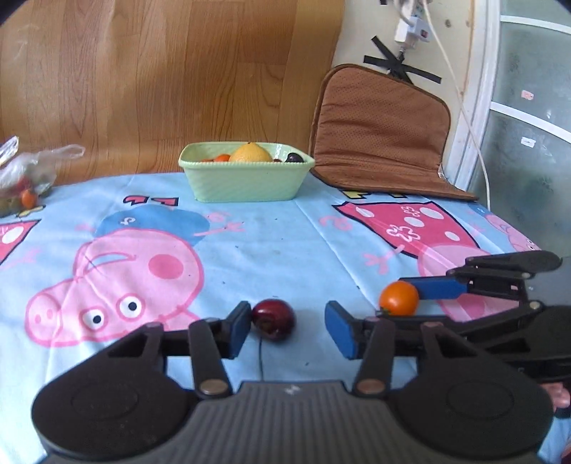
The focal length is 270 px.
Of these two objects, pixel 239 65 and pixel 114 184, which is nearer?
pixel 114 184

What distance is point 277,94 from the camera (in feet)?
1.414

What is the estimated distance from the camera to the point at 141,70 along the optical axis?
0.322 meters

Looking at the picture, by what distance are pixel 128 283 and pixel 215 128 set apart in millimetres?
359

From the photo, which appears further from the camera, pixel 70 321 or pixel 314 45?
pixel 314 45

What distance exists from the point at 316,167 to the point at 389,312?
0.381 metres

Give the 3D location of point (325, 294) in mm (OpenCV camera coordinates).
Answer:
(25, 37, 197)

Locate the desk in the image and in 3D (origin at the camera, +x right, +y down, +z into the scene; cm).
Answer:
[278,250], at (-1.2, 0.4, 23.9)

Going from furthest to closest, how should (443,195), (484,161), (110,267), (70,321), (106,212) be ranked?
(484,161) > (443,195) > (106,212) > (110,267) > (70,321)

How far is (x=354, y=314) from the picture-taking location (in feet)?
0.596

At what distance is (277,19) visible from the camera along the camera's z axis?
328mm

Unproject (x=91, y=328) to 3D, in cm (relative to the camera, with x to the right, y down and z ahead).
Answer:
(-13.3, 5.5, 13.3)

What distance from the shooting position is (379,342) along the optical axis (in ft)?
0.274

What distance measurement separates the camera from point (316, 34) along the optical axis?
1.179 feet

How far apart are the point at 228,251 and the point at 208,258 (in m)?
0.019

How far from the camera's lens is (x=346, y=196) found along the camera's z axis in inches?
14.77

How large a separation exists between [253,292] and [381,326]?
0.368ft

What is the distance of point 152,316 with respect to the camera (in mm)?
155
